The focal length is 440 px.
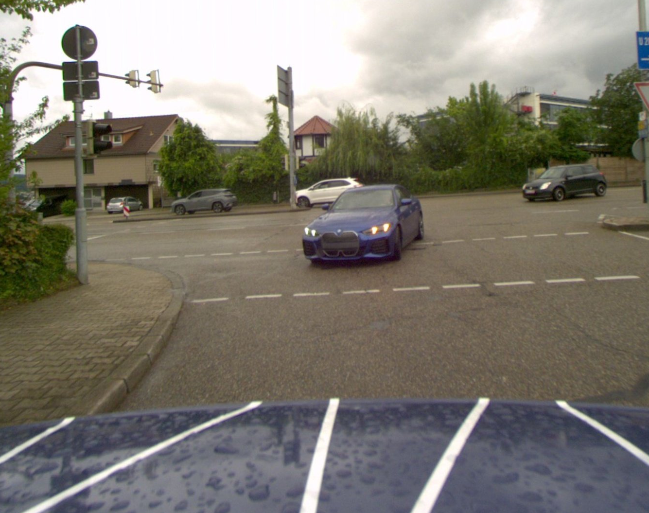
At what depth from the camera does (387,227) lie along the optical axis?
344 inches

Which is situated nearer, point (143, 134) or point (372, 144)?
point (372, 144)

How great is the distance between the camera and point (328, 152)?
33.5 meters

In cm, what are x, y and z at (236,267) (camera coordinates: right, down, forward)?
(-189, 20, 980)

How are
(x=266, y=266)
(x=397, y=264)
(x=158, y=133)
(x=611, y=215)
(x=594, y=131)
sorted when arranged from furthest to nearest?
(x=158, y=133) > (x=594, y=131) > (x=611, y=215) > (x=266, y=266) > (x=397, y=264)

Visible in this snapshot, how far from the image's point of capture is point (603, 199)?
1972 centimetres

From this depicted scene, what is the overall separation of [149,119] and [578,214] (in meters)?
44.8

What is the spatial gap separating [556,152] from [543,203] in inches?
490

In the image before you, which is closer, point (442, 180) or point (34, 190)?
point (34, 190)

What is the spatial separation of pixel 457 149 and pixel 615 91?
471 inches

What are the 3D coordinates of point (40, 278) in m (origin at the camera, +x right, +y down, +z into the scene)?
(-4.11, 0.29, 6.68)

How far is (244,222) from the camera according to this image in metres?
20.3

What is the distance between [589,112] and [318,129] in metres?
22.5

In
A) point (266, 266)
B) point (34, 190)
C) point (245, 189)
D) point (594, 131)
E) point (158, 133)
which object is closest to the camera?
point (34, 190)

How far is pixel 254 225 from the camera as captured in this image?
18565mm

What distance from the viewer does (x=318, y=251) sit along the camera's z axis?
26.8 ft

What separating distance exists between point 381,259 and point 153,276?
4.73 metres

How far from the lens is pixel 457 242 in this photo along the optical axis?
36.7 ft

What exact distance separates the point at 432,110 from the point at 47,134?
33667 mm

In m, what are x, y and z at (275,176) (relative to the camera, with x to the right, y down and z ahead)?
(-4.04, -6.67, 36.51)

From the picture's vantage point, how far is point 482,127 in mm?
30660

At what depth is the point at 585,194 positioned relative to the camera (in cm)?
1855

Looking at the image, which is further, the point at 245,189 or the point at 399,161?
the point at 245,189
